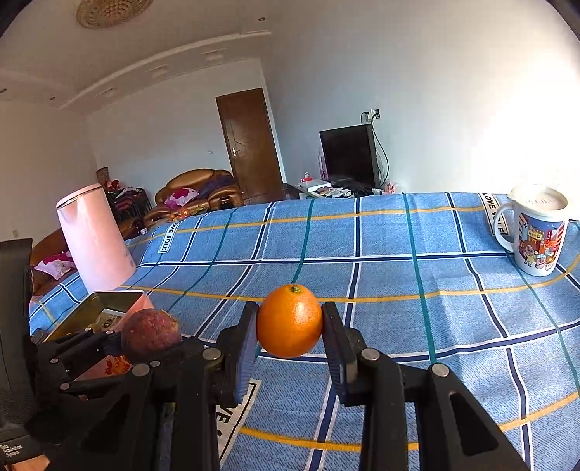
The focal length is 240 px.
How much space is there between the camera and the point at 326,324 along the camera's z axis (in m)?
0.10

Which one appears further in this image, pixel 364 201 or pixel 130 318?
pixel 364 201

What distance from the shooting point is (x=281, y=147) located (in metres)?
4.22

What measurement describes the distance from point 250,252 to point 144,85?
183.43 inches

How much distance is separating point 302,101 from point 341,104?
980 millimetres

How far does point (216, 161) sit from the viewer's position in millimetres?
4026

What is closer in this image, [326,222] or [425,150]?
[326,222]

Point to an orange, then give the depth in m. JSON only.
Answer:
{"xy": [290, 321], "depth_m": 0.099}

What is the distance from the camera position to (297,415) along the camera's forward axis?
0.14m

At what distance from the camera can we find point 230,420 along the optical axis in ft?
0.45

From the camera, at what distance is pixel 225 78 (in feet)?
11.73

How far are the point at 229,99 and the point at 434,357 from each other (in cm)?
462.3

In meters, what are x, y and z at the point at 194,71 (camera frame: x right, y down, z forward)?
(-1.728, -3.033, 3.336)

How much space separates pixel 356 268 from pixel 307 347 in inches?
8.23

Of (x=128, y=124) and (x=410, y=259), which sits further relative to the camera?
(x=128, y=124)

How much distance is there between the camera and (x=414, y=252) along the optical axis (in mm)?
289

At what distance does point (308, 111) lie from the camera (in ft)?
8.27

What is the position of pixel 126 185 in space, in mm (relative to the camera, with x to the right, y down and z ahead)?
(-3012, -963, 3582)
